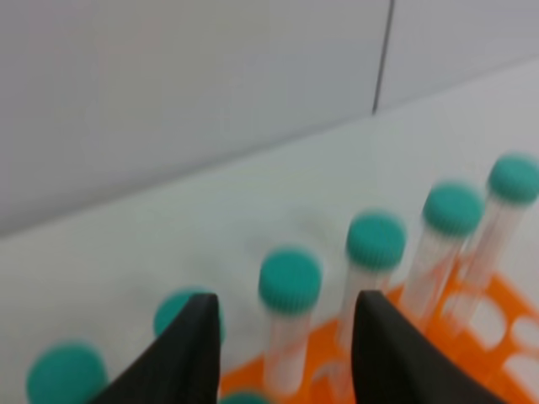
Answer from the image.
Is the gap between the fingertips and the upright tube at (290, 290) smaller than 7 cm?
Yes

